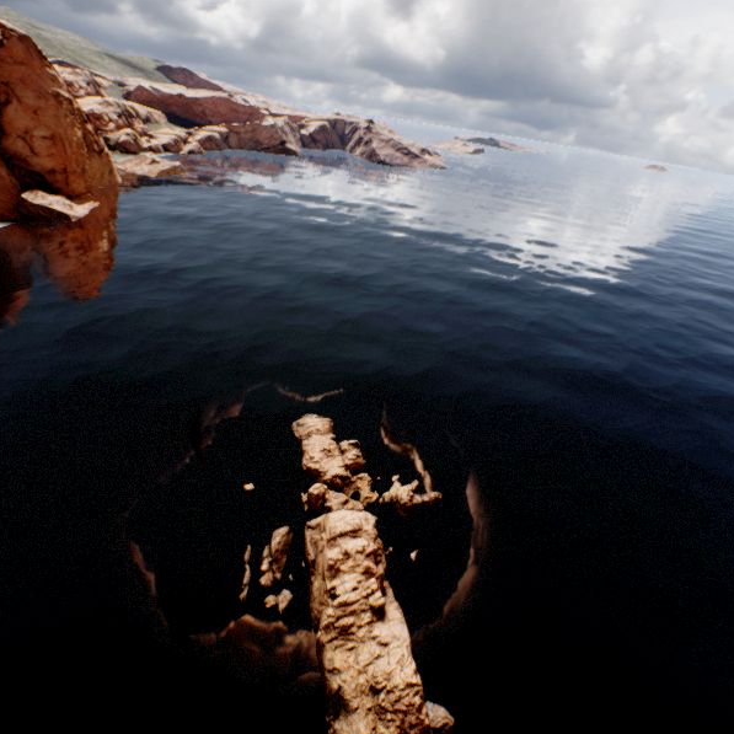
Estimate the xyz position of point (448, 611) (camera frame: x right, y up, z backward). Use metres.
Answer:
(3.46, -10.44, -16.72)

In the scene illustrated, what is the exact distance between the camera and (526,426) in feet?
91.0

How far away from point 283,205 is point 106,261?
3502 cm

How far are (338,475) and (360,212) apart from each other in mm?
61673

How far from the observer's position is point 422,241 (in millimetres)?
61813

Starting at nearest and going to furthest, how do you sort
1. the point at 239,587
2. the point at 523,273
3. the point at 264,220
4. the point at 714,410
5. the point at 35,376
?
the point at 239,587 < the point at 35,376 < the point at 714,410 < the point at 523,273 < the point at 264,220

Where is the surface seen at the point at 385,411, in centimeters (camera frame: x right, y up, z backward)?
(126, -304, -2709)

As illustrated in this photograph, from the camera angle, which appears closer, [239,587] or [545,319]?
[239,587]

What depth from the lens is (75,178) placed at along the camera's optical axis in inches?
2211

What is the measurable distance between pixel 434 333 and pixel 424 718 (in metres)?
28.8

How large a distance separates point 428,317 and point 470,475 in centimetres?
2017

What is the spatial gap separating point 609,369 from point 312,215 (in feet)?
165

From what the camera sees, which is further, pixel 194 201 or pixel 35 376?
pixel 194 201

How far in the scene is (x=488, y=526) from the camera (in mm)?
20482

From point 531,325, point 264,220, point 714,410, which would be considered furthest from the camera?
point 264,220

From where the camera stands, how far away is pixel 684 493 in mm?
24284

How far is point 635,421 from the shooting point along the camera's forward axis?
2989 cm

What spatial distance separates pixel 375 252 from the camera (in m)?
54.6

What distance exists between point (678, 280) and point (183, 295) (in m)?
70.5

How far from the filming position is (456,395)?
97.2 ft

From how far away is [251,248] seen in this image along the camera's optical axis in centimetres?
4957

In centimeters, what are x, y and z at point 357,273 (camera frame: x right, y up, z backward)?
(-120, 1119, -4714)
